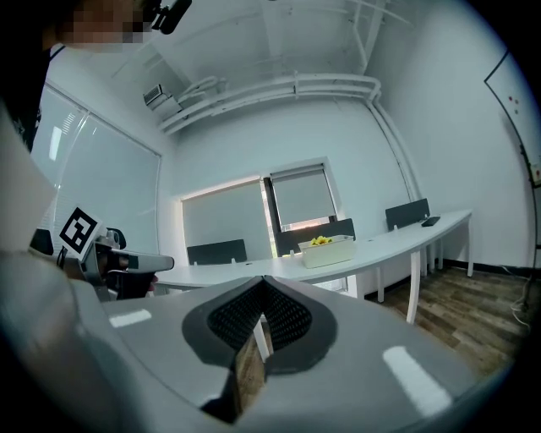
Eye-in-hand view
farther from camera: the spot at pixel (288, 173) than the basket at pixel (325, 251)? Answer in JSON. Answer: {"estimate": true}
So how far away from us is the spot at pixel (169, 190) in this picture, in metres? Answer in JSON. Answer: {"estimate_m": 1.585}
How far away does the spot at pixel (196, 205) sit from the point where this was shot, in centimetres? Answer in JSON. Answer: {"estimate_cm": 169.2}
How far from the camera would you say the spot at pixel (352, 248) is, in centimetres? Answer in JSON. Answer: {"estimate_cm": 71.4}
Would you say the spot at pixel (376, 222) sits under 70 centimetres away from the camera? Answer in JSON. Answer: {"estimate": false}
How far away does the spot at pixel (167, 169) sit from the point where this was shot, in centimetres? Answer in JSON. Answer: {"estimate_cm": 158.5}
